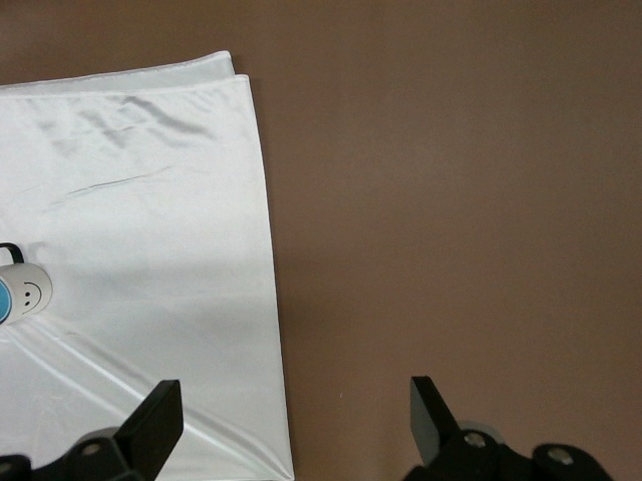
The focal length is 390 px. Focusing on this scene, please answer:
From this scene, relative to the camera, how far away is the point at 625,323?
618mm

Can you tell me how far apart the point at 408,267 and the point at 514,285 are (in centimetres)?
17.1

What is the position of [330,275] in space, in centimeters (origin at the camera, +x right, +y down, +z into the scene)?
(1.2, 5.3, 62.9)

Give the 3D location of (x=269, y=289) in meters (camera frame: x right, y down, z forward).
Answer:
(-0.088, 0.077, 0.634)

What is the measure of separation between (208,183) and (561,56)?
57.5 centimetres

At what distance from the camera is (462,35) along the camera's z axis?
58.2cm

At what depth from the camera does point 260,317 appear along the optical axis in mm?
639

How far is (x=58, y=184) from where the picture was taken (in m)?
0.628

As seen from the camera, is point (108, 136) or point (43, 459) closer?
point (108, 136)

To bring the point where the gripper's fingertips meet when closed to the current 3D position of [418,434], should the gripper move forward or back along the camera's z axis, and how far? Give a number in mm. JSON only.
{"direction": "back", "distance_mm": 30}

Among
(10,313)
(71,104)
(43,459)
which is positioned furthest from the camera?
(43,459)

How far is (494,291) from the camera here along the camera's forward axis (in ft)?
2.037

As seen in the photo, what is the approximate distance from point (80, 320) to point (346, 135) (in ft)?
1.771

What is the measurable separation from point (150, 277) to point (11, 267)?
21.2 centimetres

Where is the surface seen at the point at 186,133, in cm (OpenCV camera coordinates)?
(-21.7, -17.1, 61.1)

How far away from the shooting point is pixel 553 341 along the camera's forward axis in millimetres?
625

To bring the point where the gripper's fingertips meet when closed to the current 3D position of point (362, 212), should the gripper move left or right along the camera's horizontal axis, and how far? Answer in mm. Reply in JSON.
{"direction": "right", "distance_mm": 73}

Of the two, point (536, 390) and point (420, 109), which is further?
point (536, 390)

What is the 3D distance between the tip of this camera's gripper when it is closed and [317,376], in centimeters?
51.2

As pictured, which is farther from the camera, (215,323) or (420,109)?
(215,323)

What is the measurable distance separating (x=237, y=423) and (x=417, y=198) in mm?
482

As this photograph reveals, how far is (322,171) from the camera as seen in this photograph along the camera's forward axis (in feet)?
2.007

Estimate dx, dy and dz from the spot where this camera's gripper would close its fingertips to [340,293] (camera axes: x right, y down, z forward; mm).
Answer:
(39, 23, 467)

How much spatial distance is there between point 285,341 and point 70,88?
53.2 centimetres

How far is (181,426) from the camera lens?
0.504 feet

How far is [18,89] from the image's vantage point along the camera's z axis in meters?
0.614

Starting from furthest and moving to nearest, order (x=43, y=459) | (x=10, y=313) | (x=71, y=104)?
(x=43, y=459) > (x=71, y=104) > (x=10, y=313)
